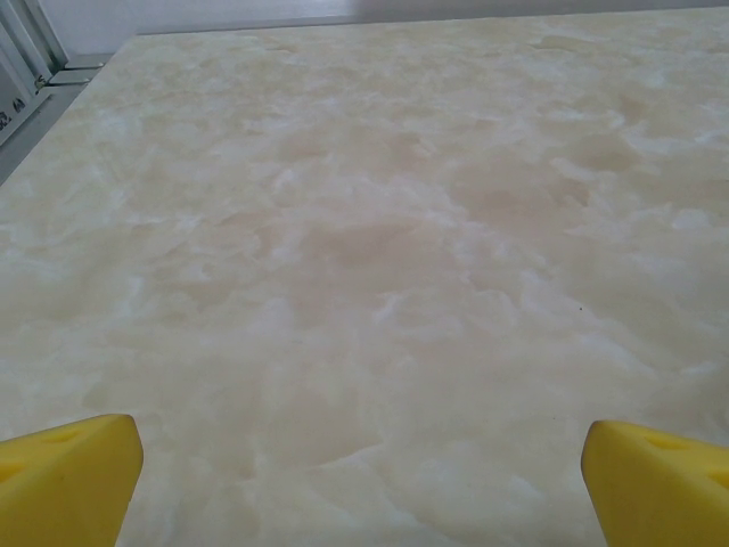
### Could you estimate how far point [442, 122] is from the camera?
0.28 meters

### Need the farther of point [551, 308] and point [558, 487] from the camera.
point [551, 308]

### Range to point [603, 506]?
0.09 meters

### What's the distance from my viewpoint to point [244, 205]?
0.24 meters

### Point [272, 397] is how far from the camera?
0.17 meters

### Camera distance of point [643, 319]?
0.18 meters

